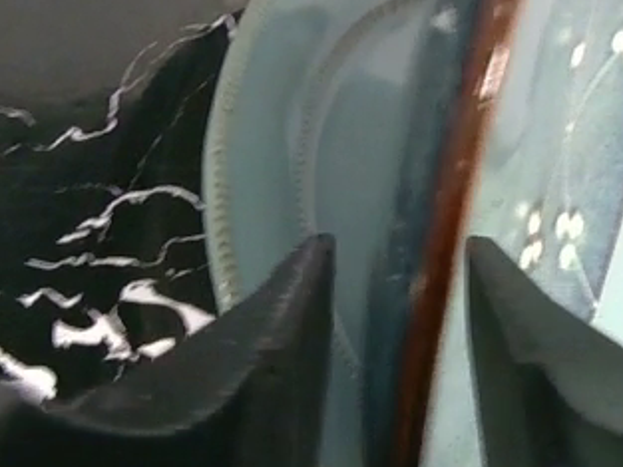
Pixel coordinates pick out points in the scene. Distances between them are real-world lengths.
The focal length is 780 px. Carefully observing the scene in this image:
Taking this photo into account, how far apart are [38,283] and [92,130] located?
0.043m

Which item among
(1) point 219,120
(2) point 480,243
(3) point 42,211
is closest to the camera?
(2) point 480,243

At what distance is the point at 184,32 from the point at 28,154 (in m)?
0.059

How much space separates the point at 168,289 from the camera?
0.220 metres

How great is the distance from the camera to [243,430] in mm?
72

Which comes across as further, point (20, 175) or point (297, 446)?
point (20, 175)

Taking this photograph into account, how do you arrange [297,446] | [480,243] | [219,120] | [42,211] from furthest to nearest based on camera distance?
1. [42,211]
2. [219,120]
3. [480,243]
4. [297,446]

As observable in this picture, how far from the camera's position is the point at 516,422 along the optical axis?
74 millimetres

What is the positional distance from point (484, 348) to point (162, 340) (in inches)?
5.05

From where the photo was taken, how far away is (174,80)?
23.1 cm

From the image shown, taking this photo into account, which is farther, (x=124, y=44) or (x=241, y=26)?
(x=124, y=44)

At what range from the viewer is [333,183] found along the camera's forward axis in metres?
0.199

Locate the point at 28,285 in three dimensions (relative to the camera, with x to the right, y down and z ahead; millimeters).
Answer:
(-69, 12, 202)

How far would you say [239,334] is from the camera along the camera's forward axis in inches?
3.88

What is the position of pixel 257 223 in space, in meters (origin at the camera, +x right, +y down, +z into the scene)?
(-0.012, -0.003, 0.184)

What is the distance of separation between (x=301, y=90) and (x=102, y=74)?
61mm

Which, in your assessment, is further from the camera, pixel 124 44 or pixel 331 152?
pixel 124 44

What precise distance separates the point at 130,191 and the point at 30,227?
0.027 m

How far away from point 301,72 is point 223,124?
0.026 metres

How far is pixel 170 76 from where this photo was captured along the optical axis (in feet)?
0.757

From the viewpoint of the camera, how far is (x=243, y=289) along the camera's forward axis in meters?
0.180

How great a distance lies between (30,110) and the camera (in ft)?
0.686

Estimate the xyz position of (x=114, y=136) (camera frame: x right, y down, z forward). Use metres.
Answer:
(-0.053, -0.027, 0.219)
